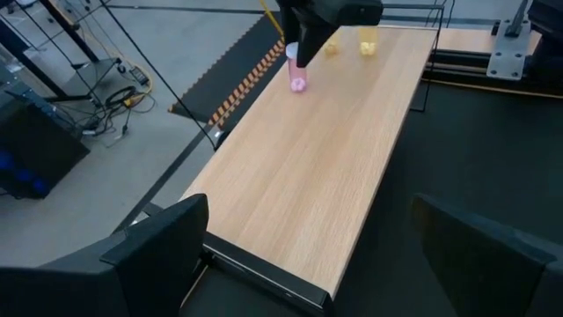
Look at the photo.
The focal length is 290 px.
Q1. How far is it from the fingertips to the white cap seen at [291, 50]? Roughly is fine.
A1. 11 inches.

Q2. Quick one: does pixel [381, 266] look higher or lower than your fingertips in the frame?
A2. Lower.

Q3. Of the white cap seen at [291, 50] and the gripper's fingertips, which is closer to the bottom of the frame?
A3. The gripper's fingertips.

